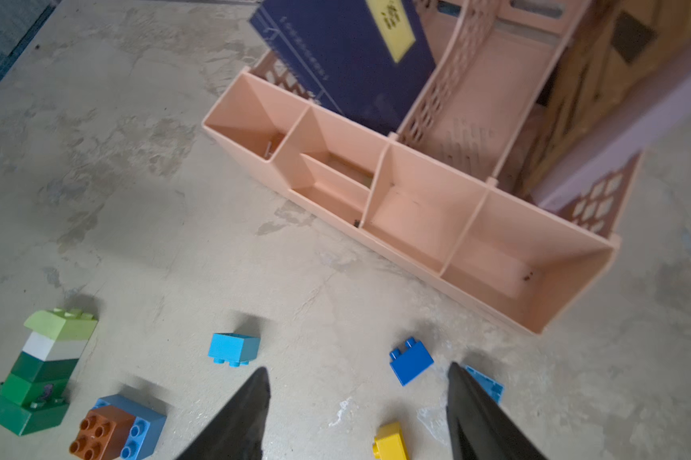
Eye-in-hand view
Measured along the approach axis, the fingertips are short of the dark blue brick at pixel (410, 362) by 0.09 metres.
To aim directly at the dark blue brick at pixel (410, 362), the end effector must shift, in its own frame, down.
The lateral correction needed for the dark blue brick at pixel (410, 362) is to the right.
